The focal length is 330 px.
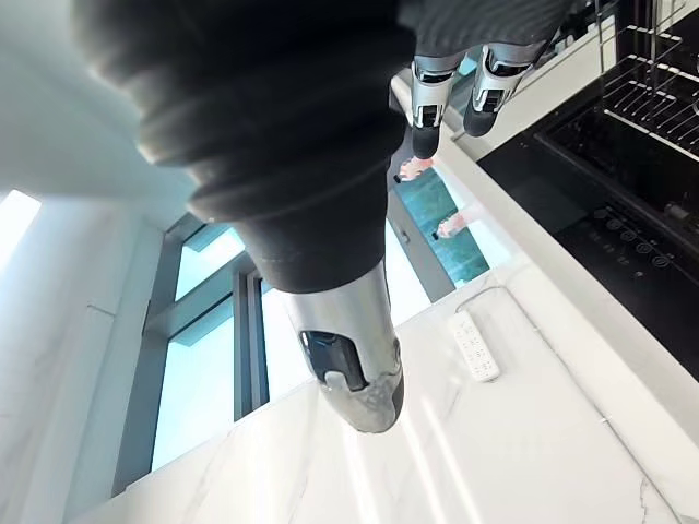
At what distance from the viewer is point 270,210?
2.36 inches

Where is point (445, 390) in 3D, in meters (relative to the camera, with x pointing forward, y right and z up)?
(0.695, 0.220, -0.243)

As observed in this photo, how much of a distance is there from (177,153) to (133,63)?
0.045 feet

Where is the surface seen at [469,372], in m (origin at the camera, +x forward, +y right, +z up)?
(0.679, 0.265, -0.201)

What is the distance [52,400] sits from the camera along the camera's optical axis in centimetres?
171.2

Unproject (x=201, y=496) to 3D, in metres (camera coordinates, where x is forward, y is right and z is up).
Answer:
(0.911, -0.385, -0.612)

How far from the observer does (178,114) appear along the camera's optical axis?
0.167 feet

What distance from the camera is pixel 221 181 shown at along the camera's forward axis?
0.192 ft

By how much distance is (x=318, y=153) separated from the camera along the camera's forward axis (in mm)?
58

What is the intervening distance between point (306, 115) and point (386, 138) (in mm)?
17

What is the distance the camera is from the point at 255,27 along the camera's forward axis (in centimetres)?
4.7

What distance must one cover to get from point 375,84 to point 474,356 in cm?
71.3

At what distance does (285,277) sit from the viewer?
0.235 feet

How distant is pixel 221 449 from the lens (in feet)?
3.107

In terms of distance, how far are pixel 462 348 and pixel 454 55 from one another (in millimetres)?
684

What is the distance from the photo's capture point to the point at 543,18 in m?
0.092

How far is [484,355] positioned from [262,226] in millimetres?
703
